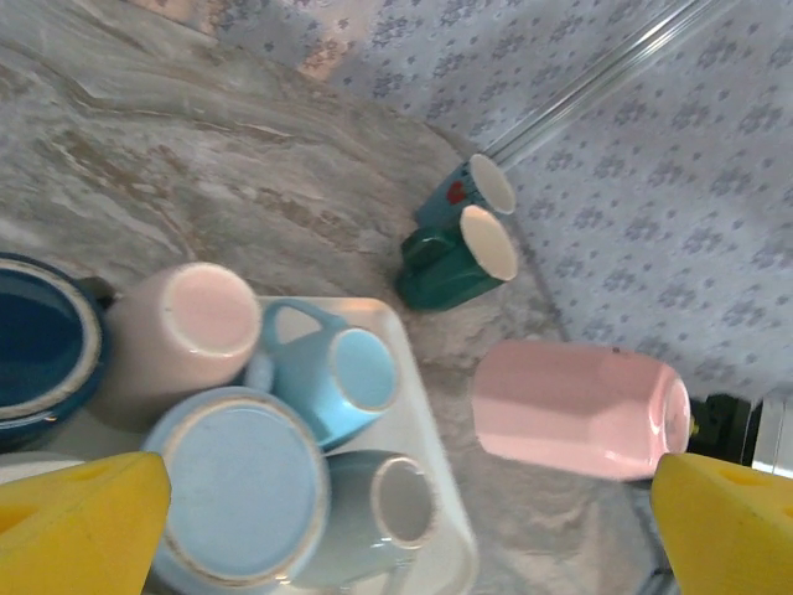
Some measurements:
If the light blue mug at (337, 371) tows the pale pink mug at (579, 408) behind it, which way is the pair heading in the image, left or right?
left

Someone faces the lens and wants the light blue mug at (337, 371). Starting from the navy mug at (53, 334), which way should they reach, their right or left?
left

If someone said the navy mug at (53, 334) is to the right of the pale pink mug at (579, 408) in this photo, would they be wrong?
yes

